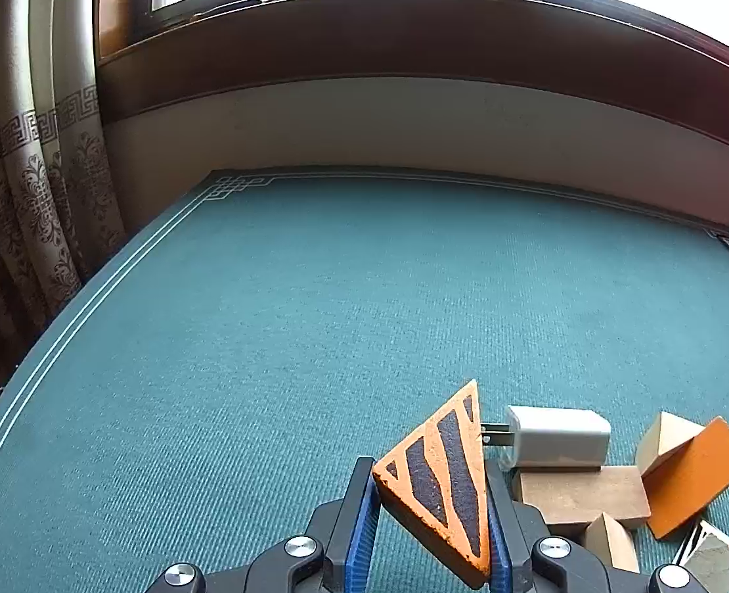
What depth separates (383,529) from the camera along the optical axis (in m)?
0.144

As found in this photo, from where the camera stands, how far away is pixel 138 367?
23.1cm

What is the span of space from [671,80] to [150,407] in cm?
60.6

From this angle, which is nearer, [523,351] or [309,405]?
[309,405]

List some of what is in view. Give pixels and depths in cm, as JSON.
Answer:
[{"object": "white charger", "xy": [559, 436], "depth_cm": 14.2}, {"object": "orange triangular block", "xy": [441, 492], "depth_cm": 9.0}, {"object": "green tabletop", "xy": [293, 327], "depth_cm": 25.1}]

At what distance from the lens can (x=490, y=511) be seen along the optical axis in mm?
85

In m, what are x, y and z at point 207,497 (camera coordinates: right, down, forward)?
(-0.075, 0.087, 0.158)

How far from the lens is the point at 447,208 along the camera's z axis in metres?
0.386

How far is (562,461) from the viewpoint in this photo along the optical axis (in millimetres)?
142

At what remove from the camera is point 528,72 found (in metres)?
0.391

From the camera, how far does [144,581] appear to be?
0.403ft

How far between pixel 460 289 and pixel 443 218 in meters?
0.114

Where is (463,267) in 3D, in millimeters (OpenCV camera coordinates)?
(73, -23, 298)

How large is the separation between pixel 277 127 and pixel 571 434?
48.3cm

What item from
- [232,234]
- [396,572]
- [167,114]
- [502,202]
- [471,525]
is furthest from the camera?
[167,114]

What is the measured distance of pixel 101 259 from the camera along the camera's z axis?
0.568m

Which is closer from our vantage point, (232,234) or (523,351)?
(523,351)

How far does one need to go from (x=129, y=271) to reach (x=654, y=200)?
2.004ft
